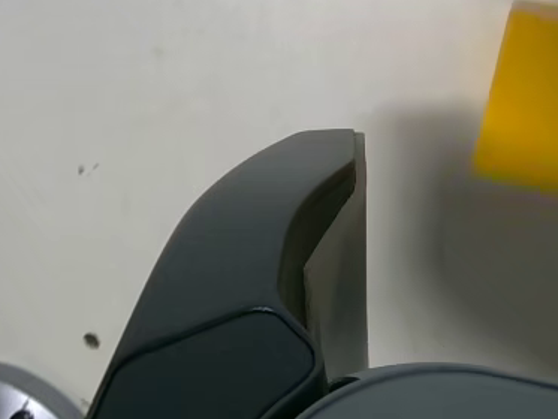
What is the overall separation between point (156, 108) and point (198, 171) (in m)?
0.027

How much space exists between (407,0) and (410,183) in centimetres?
5.7

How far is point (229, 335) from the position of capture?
0.074m

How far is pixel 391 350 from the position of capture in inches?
8.75

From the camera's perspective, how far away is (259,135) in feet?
0.673

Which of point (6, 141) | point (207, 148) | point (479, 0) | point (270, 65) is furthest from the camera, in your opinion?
point (6, 141)

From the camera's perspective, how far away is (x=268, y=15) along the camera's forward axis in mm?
186

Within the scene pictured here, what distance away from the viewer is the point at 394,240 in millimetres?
201

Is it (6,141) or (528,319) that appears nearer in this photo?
(528,319)

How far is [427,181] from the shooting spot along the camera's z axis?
187 mm

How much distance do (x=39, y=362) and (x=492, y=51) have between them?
267mm

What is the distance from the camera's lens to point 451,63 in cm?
16.9

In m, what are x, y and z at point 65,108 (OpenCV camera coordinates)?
(-0.082, -0.039, 0.235)

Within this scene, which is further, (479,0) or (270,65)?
(270,65)

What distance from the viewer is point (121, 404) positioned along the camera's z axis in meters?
0.069

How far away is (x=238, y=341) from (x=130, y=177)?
174 millimetres

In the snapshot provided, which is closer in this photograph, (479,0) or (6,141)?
(479,0)

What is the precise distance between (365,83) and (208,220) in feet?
0.344

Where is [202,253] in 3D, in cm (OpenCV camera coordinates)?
(-1.1, 0.6, 8.8)

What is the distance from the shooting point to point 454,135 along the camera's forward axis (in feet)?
0.581

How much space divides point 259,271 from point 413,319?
14.4 centimetres

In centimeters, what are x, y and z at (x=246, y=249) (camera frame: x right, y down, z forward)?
(-0.5, 0.6, 8.6)

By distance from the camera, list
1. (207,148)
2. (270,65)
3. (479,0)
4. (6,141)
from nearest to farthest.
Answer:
1. (479,0)
2. (270,65)
3. (207,148)
4. (6,141)
